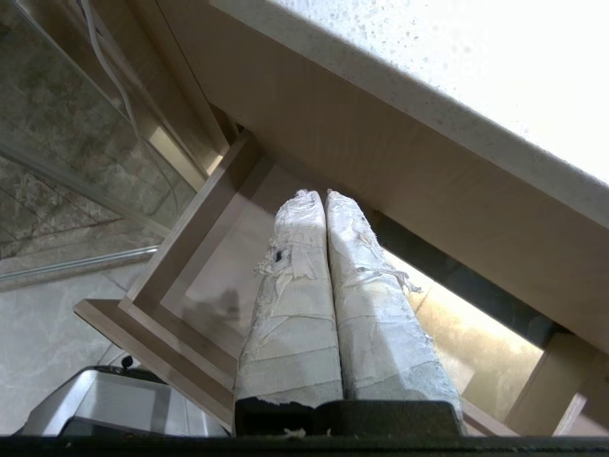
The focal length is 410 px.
Estimate the distance between the camera and the metal bin at (113, 405). Give it in millimetres. Roughly is fine. Spell it out. -> seven hundred fifty-five millimetres
What is the depth value of the open drawer at (196, 222) (millimetres)? Roughly is fine. Spell it out. -> seven hundred fifteen millimetres
Guess how far point (213, 218) is from the lens. Give it in millimetres. Roughly is fine. Spell it out. -> seven hundred sixty-nine millimetres
From this vantage point, how far off is point (70, 311) (millimetres)? Roughly is fine. Spell it out. -> one thousand eighteen millimetres
whether point (254, 197) is farther from the viewer than point (109, 96)
Answer yes or no. -> yes
i need the depth for point (135, 397)
Give it in millimetres. Roughly is fine. Spell it out. -> seven hundred fifty-seven millimetres
